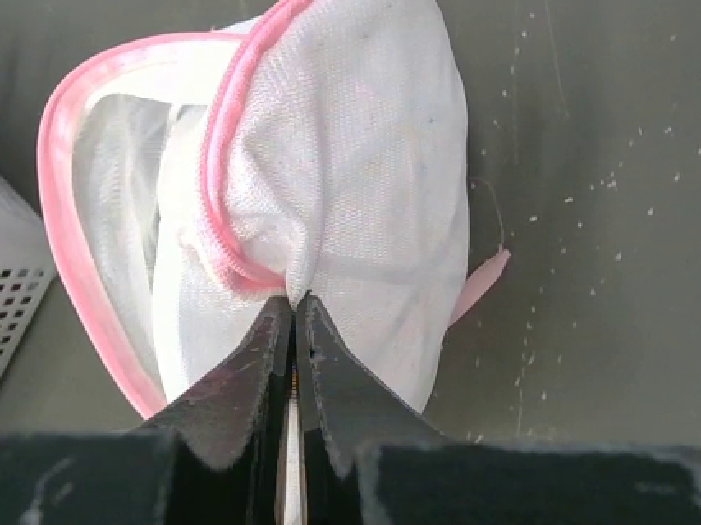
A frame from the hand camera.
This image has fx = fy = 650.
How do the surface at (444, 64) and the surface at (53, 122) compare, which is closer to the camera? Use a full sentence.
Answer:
Looking at the surface at (444, 64) and the surface at (53, 122), the camera sits closer to the surface at (444, 64).
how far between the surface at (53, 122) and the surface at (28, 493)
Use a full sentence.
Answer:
From the surface at (53, 122) to the surface at (28, 493) it is 23.7cm.
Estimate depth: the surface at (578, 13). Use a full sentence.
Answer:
The camera is separated from the surface at (578, 13) by 27.7cm.
